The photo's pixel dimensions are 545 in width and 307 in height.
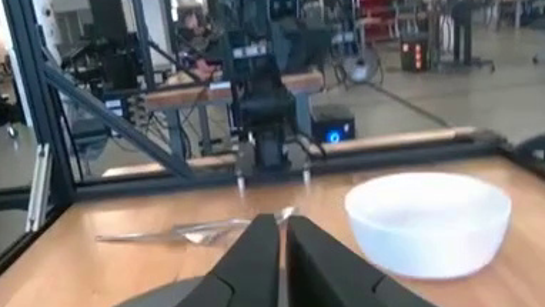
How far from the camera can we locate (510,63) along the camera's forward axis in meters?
4.51

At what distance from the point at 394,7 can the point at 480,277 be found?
4.36m

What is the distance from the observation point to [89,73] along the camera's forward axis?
6.406 feet

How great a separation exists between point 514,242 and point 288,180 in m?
0.36

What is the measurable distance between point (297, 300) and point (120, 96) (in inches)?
78.52

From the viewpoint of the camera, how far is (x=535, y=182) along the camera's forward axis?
67.0cm

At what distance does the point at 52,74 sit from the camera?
73.0 centimetres

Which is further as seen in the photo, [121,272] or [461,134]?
[461,134]

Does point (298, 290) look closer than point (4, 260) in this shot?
Yes

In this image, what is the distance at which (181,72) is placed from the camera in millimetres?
2290

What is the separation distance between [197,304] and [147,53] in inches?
93.11

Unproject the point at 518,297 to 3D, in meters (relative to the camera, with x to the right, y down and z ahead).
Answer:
(0.213, 0.126, 0.413)

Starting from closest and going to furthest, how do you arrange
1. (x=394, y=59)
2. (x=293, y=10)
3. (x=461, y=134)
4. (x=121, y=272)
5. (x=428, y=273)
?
(x=428, y=273) → (x=121, y=272) → (x=293, y=10) → (x=461, y=134) → (x=394, y=59)

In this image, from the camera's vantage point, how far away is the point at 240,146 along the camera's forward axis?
2.628ft

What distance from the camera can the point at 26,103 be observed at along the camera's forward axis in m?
0.74

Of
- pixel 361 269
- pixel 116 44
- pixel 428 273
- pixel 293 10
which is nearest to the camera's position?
pixel 361 269

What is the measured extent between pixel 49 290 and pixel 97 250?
9.5cm

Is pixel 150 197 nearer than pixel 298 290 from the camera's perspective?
No

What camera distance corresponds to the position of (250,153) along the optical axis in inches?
31.72

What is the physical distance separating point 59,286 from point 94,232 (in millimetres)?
146

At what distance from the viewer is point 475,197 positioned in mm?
540

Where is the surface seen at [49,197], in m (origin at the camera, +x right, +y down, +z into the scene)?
(-0.369, 0.073, 0.734)

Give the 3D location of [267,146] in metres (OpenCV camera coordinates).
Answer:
(-0.010, -0.012, 0.768)
